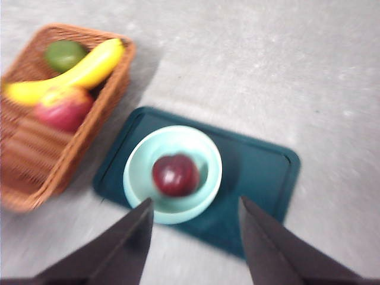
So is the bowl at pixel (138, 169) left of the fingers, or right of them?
Left.
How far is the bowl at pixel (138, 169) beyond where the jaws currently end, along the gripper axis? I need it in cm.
20.9 centimetres.
